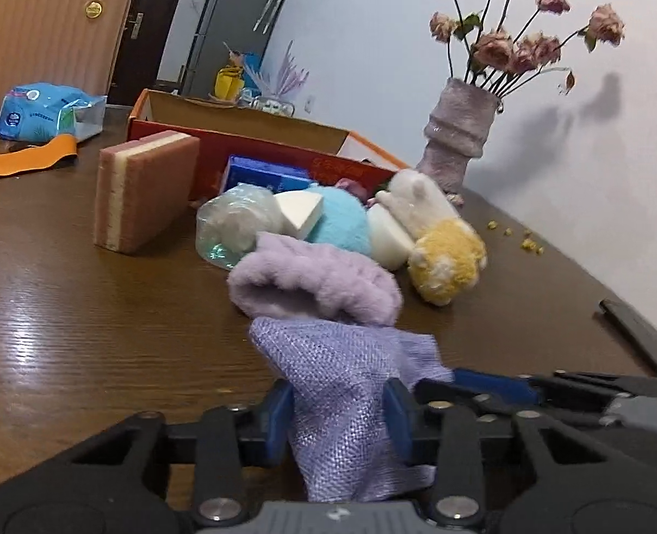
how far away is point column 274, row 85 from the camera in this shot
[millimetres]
Around 2507 millimeters
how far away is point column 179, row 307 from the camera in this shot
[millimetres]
Around 230 millimeters
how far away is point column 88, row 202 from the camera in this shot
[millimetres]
Around 307 millimeters
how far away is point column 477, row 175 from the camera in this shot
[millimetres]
Around 1022 millimeters
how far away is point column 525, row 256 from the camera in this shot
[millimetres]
Around 609 millimeters
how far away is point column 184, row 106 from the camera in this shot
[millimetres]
Around 508 millimeters
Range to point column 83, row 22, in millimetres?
Around 420 millimeters
